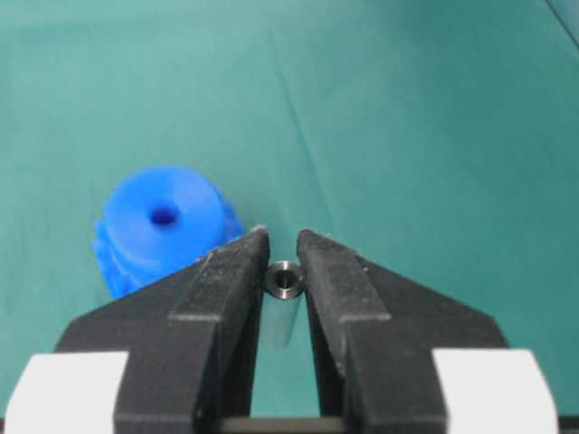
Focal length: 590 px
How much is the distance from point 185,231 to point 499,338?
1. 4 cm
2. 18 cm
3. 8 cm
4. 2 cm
2.
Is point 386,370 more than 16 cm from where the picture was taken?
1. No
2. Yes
1.
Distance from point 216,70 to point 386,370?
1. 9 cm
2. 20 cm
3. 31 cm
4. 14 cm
3.
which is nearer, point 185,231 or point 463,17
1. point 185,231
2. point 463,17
1.
